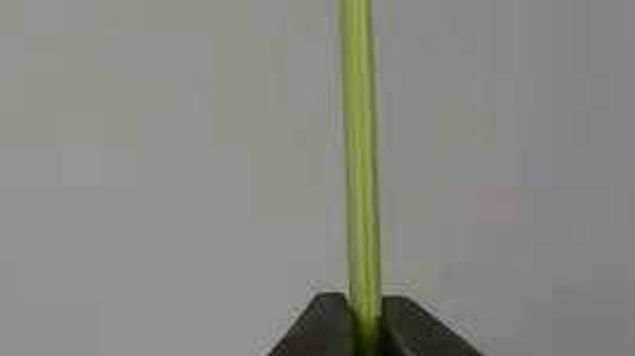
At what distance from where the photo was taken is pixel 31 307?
9.56 inches

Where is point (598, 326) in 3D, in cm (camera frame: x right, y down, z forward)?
(7.3, 3.9, 20.1)

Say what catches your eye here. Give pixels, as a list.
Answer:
- thin green flower stem (350, 53)

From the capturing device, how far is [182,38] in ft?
0.803

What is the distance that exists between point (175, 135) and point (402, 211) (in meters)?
0.075

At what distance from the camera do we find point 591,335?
7.93 inches

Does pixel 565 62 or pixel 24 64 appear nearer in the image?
pixel 565 62

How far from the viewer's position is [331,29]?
0.764 feet

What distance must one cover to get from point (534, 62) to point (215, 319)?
0.388 feet

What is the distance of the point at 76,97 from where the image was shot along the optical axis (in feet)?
0.823

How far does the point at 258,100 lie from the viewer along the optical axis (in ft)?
0.771

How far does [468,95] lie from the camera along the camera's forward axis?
0.220 m

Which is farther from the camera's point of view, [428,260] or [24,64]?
[24,64]

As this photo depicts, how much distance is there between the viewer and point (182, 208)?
23.5 cm

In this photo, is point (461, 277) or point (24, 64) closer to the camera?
point (461, 277)

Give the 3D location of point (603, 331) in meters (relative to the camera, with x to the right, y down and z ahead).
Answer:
(0.075, 0.040, 0.201)

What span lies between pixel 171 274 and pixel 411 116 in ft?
0.285

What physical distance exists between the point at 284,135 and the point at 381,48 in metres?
0.039
